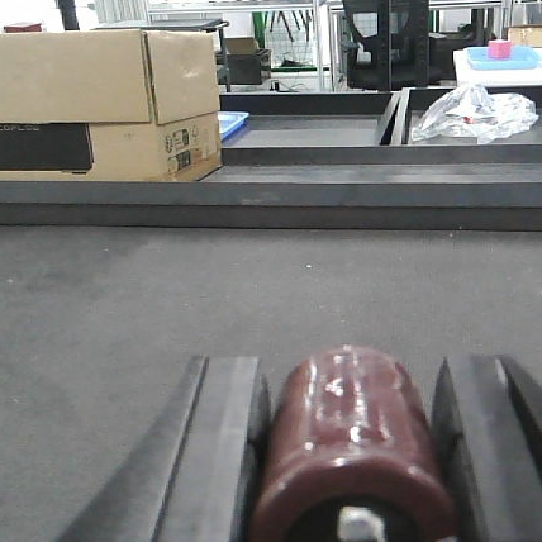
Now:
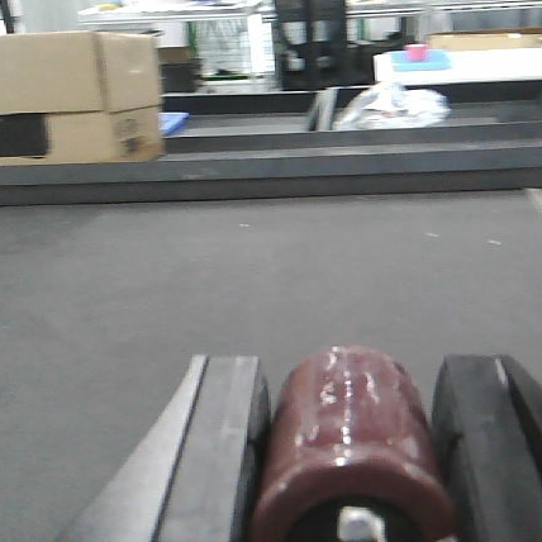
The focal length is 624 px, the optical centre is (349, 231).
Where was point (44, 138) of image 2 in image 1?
[85, 151]
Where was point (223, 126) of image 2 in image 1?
[286, 129]
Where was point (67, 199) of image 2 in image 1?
[111, 220]
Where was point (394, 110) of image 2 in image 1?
[478, 117]
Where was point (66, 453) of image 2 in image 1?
out of view
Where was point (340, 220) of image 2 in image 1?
[423, 263]
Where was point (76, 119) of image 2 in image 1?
[122, 131]
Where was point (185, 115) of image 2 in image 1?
[245, 116]
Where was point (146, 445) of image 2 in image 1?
on the gripper
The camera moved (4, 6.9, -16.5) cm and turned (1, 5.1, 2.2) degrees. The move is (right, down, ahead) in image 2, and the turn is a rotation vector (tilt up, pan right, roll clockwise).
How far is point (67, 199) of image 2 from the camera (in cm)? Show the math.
Match in image 1: (111, 220)
Lens distortion: small
With the camera's turn undone = (111, 220) rotated by (-1, -5.1, -2.2) degrees = (45, 241)
Shift in y = 241 - 199 = 42 px
Pixels from centre = 241 - 231 = 10 px
Depth = (focal length * move down - pixels from centre * move ahead) / shift = (624 * 6.9 - 10 * (-16.5)) / 42 = (4305.6 - (-165)) / 42 = 4470.6 / 42 = 106.4 cm
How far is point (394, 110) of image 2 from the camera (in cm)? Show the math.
Match in image 1: (478, 117)
Lens distortion: small
With the camera's turn undone = (478, 117) rotated by (-1, -5.1, -2.2) degrees = (417, 126)
Shift in x = 417 - 394 = 23 px
Pixels from centre = 417 - 349 = 68 px
Depth = (focal length * move right - pixels from centre * move ahead) / shift = (624 * 4 - 68 * (-16.5)) / 23 = (2496 - (-1122)) / 23 = 3618 / 23 = 157.3 cm
